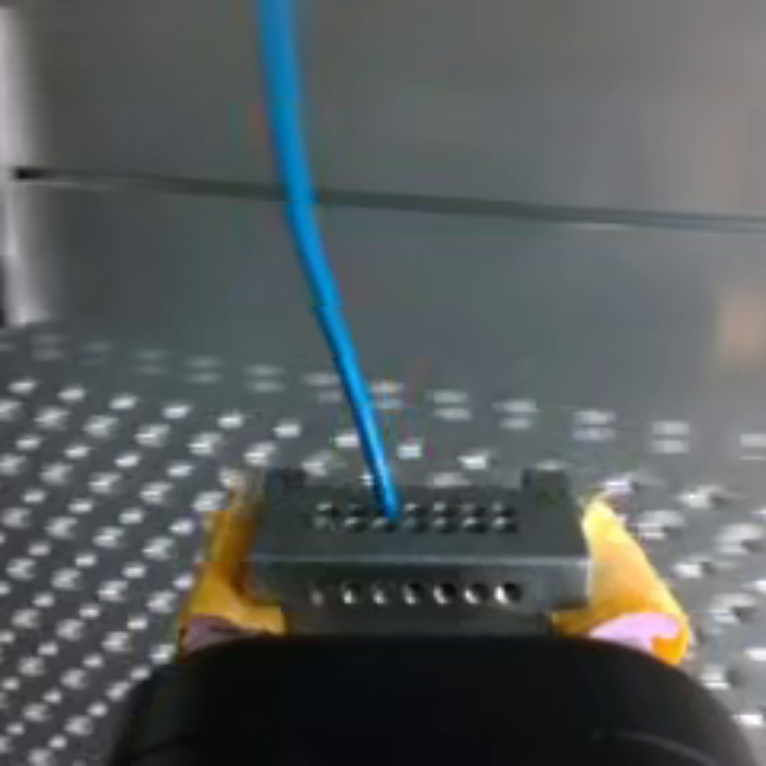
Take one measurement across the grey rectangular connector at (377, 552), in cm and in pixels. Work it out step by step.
Physical size ≈ 4.0 cm
Edge pixels: (250, 552), (585, 552)
Size in the image = 585 − 250 = 335 px
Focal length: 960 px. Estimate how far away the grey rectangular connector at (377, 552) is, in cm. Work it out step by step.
Depth = focal length × physical size ÷ size in the image = 960 × 4.0 ÷ 335 = 11.5 cm
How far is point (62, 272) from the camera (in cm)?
30.7
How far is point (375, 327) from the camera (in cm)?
27.1
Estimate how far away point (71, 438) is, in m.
0.324
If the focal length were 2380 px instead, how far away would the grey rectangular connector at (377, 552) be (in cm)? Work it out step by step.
Depth = focal length × physical size ÷ size in the image = 2380 × 4.0 ÷ 335 = 28.4 cm
